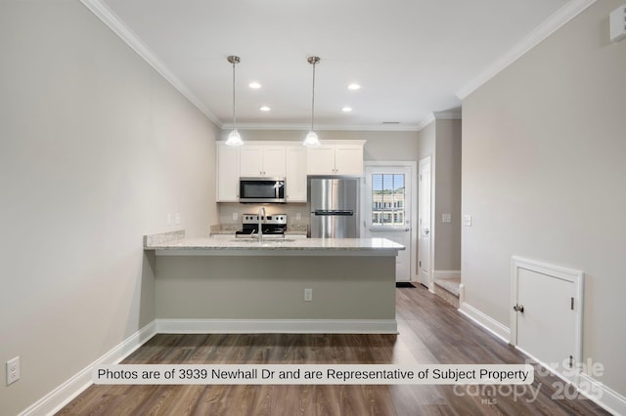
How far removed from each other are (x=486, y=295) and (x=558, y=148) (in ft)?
5.48

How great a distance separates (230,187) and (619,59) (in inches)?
180

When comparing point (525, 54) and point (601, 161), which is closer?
point (601, 161)

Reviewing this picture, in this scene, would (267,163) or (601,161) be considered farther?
(267,163)

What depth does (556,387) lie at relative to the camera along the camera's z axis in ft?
7.27

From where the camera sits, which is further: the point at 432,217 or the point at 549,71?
the point at 432,217

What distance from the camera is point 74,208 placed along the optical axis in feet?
6.72

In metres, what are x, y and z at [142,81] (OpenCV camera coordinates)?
(-1.57, -1.16, 2.86)

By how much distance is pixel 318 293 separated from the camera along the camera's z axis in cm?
317

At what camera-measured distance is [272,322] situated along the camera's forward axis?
10.3ft

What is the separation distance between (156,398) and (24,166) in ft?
5.37

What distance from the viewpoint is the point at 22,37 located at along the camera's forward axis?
170 cm

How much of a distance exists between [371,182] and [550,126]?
3158 mm

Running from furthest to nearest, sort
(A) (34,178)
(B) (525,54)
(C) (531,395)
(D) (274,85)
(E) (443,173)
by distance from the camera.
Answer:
(E) (443,173) > (D) (274,85) > (B) (525,54) > (C) (531,395) > (A) (34,178)

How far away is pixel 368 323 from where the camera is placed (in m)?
3.15

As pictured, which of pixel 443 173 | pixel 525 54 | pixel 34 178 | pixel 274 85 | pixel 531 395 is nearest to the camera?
pixel 34 178

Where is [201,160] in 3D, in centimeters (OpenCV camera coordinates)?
(-158, -68, 443)

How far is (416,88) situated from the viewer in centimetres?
376

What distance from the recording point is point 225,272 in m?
3.15

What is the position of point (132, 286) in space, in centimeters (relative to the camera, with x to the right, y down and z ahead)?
(-158, 69, 273)

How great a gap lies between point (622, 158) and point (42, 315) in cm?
358

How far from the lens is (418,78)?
3.48m

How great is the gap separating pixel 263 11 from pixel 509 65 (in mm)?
2306
